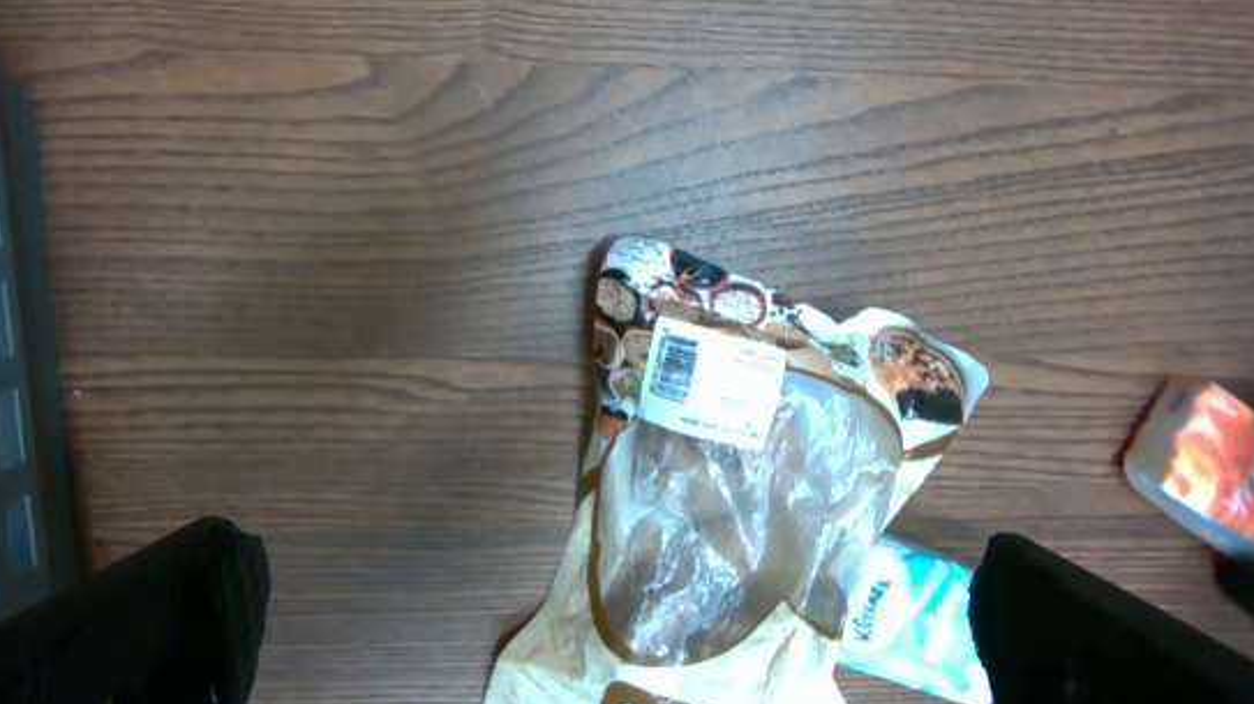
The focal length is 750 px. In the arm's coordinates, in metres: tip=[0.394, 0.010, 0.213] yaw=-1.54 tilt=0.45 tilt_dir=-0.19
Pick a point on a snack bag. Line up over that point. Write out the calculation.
Snack bag: pixel (1234, 478)
Going straight down, the gripper lands at: (556, 373)
Error right in the picture ≈ 0.283 m
Error up in the picture ≈ -0.043 m
Picture right, in the arm's axes = (cos(yaw), sin(yaw)) = (cos(-1.54), sin(-1.54)) = (0.031, -1.000)
Picture up, in the arm's axes = (-sin(yaw), cos(yaw)) = (1.000, 0.031)
Move = error right × picture right + error up × picture up = 0.283 × (0.031, -1.000) + (-0.043) × (1.000, 0.031) = (-0.034, -0.284) m
New position = tip + move = (0.394, 0.010) + (-0.034, -0.284) = (0.360, -0.274) m
Distance to move = √((-0.034)² + (-0.284)²) = 0.286 m
Already lined up (within 0.02 m)? 0.286 ≥ 0.02, so no
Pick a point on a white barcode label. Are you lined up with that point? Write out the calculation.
White barcode label: pixel (714, 370)
Going straight down, the gripper lands at: (556, 373)
Error right in the picture ≈ 0.055 m
Error up in the picture ≈ 0.006 m
Picture right, in the arm's axes = (cos(yaw), sin(yaw)) = (cos(-1.54), sin(-1.54)) = (0.031, -1.000)
Picture up, in the arm's axes = (-sin(yaw), cos(yaw)) = (1.000, 0.031)
Move = error right × picture right + error up × picture up = 0.055 × (0.031, -1.000) + 0.006 × (1.000, 0.031) = (0.008, -0.055) m
New position = tip + move = (0.394, 0.010) + (0.008, -0.055) = (0.402, -0.045) m
Distance to move = √(0.008² + (-0.055)²) = 0.056 m
Lined up (within 0.02 m)? 0.056 ≥ 0.02, so no
